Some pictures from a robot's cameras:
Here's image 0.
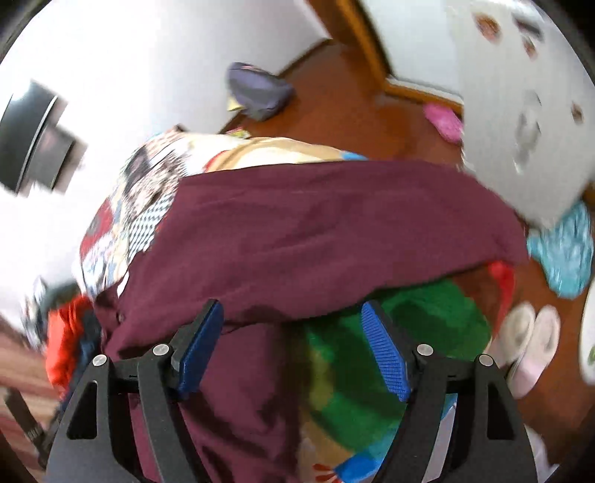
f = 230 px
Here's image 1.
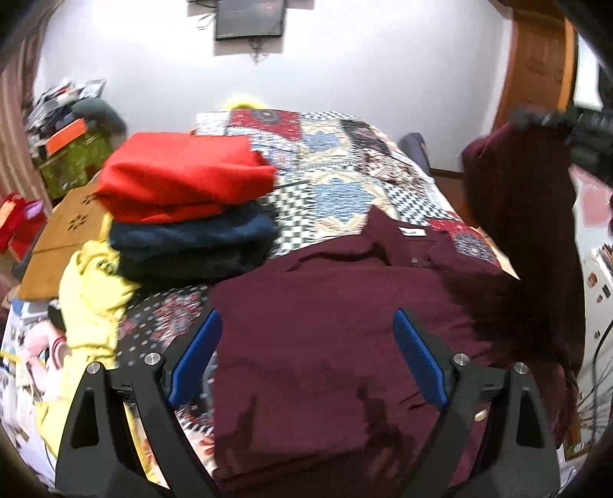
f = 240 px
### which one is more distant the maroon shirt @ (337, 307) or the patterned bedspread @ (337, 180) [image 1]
the patterned bedspread

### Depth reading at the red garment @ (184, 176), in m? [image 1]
0.224 m

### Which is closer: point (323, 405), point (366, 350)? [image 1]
point (323, 405)

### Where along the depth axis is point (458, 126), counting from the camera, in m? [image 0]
0.578 m

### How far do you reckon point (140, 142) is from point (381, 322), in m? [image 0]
1.680 m

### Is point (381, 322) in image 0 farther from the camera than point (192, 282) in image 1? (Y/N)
N

